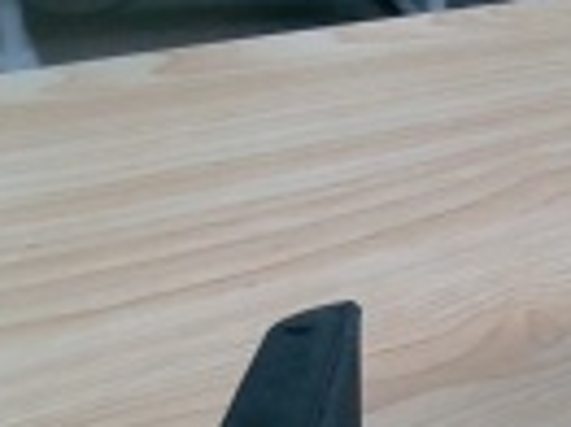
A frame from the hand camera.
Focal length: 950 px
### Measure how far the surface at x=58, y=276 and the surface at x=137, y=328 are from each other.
1.2 in

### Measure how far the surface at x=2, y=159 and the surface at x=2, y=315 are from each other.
2.7 in

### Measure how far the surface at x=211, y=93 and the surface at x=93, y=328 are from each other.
4.7 in

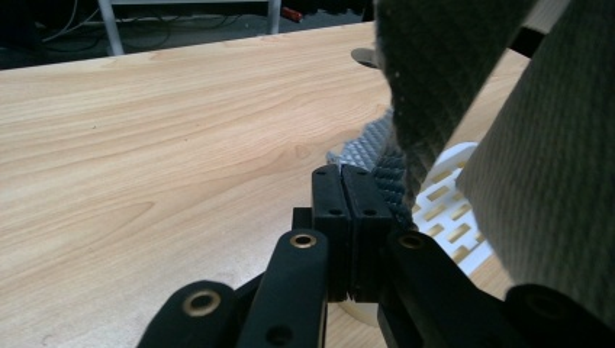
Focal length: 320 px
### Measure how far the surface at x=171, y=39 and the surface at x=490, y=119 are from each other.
64.4 in

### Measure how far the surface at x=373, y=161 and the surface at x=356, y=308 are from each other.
2.9 in

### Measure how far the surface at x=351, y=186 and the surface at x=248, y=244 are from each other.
3.9 in

